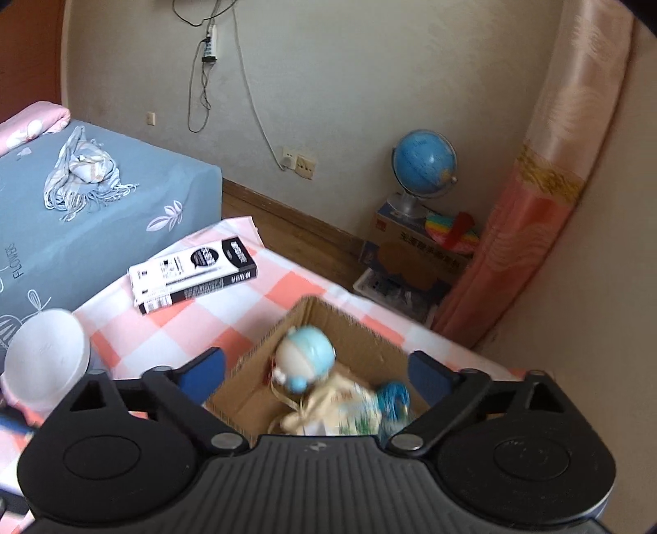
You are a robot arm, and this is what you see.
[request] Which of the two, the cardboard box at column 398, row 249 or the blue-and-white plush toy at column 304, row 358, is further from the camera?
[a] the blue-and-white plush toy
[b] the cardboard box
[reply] [b]
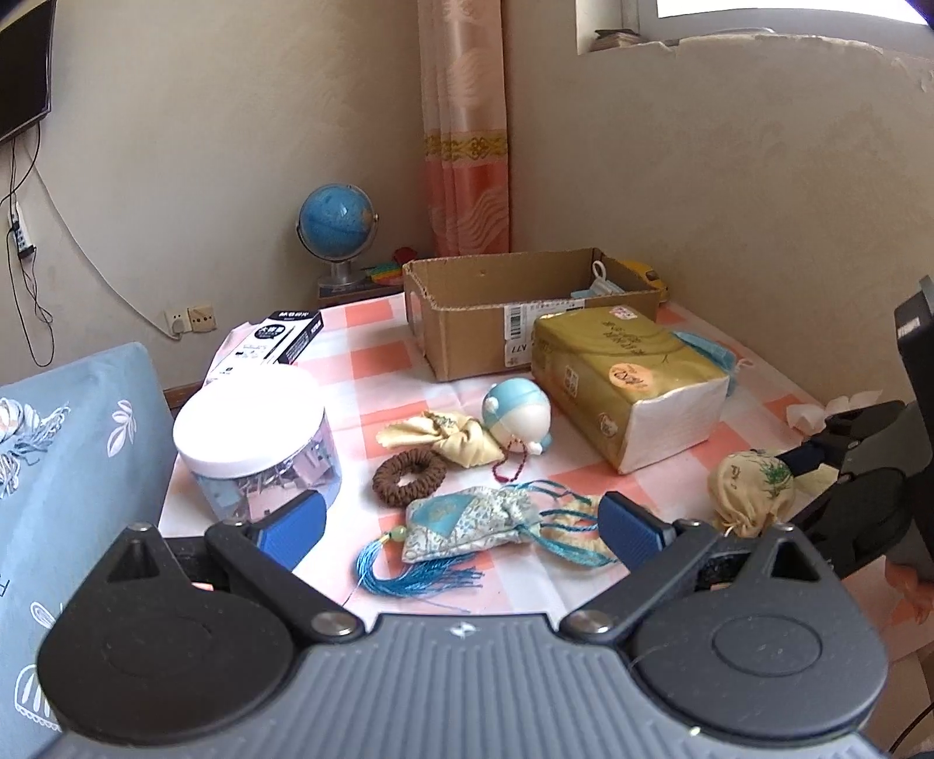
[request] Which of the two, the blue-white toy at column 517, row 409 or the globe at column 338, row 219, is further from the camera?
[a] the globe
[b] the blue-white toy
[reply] [a]
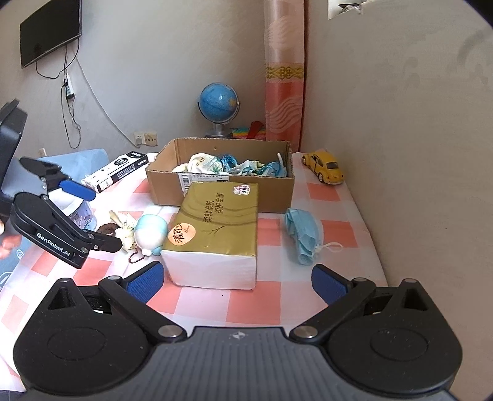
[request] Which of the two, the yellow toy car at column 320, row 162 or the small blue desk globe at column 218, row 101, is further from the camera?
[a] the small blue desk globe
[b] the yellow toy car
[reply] [a]
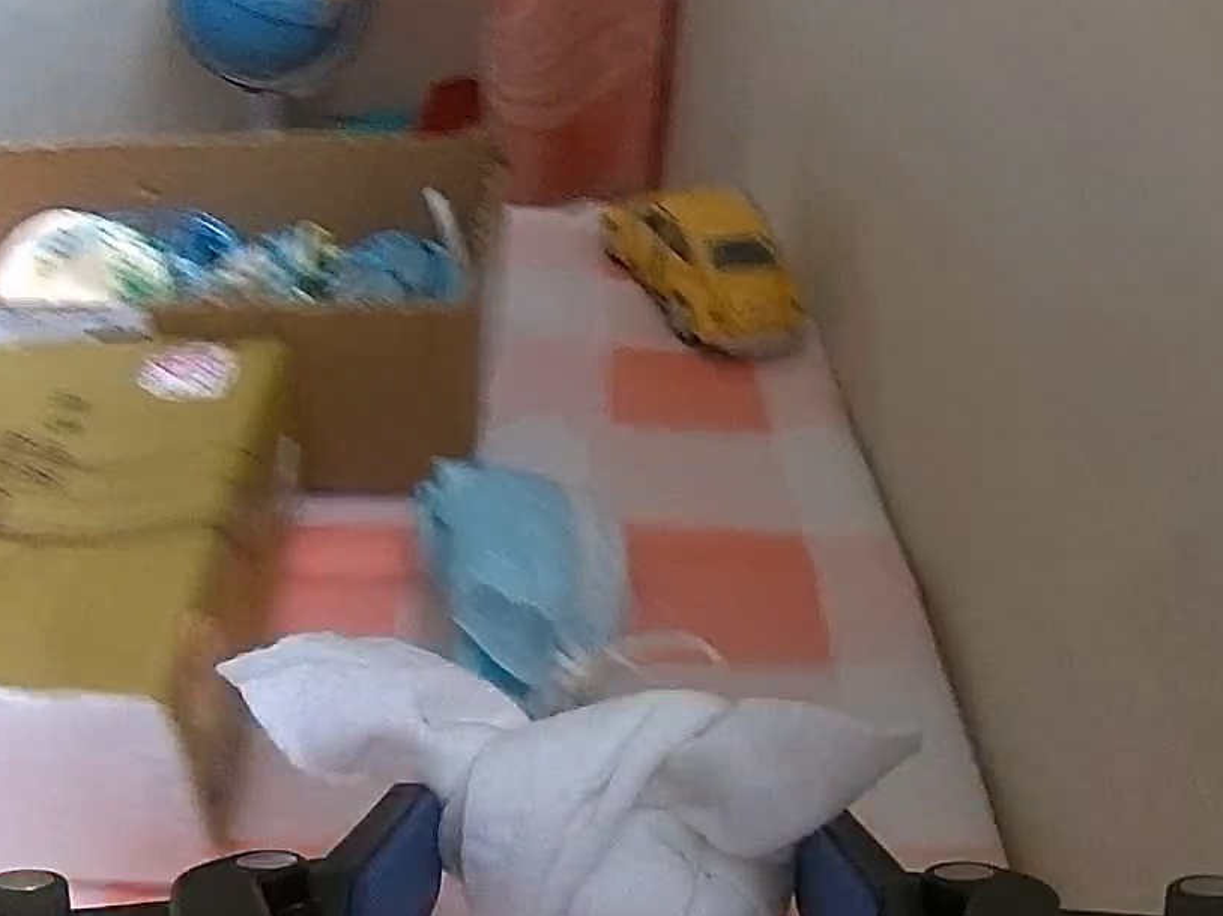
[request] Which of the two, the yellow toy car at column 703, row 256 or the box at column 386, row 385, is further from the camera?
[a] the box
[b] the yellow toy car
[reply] [b]
